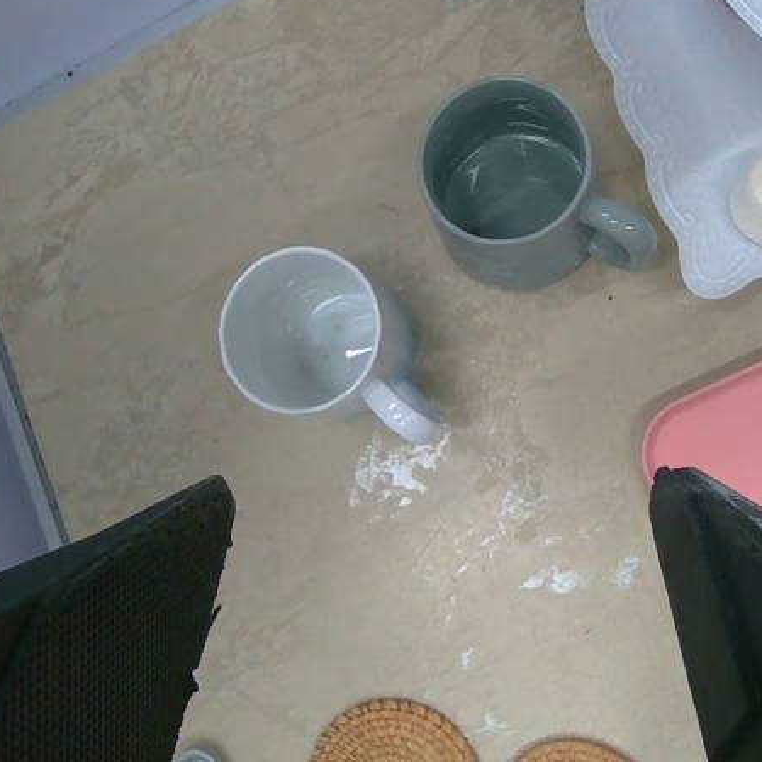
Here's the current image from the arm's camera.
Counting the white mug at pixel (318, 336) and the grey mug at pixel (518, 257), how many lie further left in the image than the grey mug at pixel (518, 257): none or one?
One

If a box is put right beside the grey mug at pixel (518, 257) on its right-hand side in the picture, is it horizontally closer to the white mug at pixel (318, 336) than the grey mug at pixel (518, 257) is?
No

